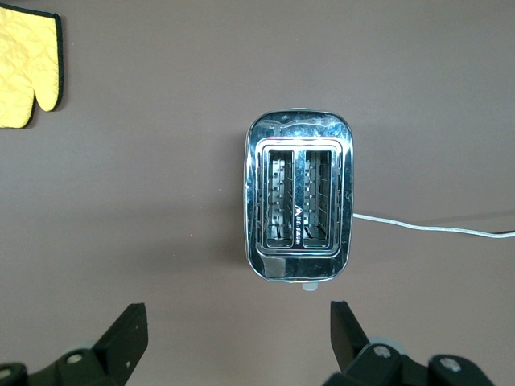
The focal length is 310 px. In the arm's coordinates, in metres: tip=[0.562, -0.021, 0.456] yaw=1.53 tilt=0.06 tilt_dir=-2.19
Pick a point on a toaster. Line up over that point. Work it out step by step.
Toaster: pixel (299, 196)
Spot straight below the gripper: (259, 219)
Gap right in the picture ≈ 0.057 m
Gap up in the picture ≈ 0.033 m
Picture right, in the arm's axes = (cos(yaw), sin(yaw)) = (cos(1.53), sin(1.53)) = (0.041, 0.999)
Picture up, in the arm's axes = (-sin(yaw), cos(yaw)) = (-0.999, 0.041)
Move = gap right * picture right + gap up * picture up = 0.057 * (0.041, 0.999) + 0.033 * (-0.999, 0.041) = (-0.031, 0.058) m
New position = tip + move = (0.562, -0.021) + (-0.031, 0.058) = (0.531, 0.037) m
Distance to move = sqrt((-0.031)^2 + 0.058^2) = 0.066 m
Lined up before moving (within 0.02 m)? 0.066 >= 0.02, so no
